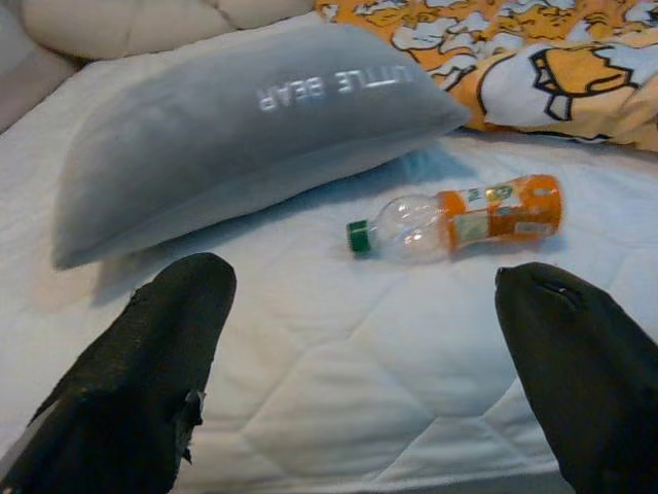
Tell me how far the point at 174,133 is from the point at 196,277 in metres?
0.324

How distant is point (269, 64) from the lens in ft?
1.311

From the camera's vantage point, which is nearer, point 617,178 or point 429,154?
point 617,178

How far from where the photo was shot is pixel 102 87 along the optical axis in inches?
36.84

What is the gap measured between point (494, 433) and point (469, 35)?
659mm

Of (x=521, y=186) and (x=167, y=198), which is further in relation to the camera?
(x=167, y=198)

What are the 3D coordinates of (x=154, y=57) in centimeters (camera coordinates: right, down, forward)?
(-45.7, -49.4, 107.7)

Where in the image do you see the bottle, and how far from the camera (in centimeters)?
(458, 214), 35.2 centimeters

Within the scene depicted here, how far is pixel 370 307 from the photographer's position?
0.363 metres

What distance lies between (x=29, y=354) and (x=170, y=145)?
0.232 metres

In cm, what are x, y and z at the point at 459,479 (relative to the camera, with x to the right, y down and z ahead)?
(10.5, 19.0, 34.5)

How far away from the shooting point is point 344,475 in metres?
0.345

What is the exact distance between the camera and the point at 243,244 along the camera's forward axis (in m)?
0.439

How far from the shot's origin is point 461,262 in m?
0.372

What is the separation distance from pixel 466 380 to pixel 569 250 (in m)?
0.148

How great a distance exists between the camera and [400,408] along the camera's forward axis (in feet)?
1.095

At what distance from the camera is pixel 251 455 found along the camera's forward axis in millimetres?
339

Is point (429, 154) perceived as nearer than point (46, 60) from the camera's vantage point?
Yes
